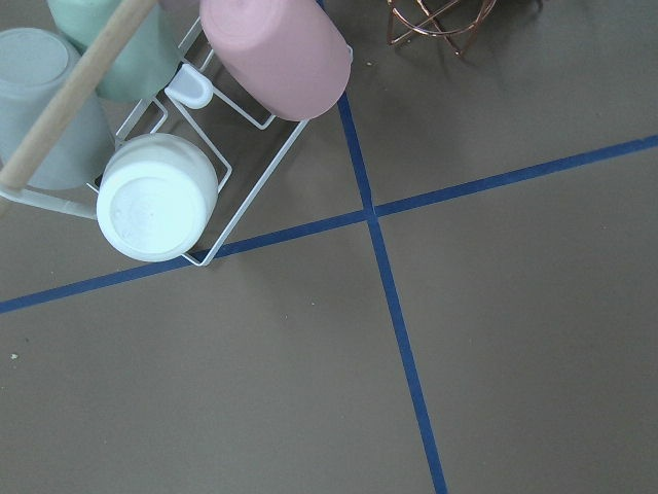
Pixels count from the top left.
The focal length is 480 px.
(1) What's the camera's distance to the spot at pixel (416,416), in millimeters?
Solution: 409 mm.
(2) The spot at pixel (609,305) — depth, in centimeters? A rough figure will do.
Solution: 40 cm.
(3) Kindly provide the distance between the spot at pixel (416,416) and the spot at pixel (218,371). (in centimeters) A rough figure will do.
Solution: 18 cm.
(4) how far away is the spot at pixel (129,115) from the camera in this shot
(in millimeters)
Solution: 426 mm.
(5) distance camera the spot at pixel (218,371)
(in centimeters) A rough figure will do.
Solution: 42 cm.
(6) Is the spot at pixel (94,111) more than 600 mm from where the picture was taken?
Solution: No.
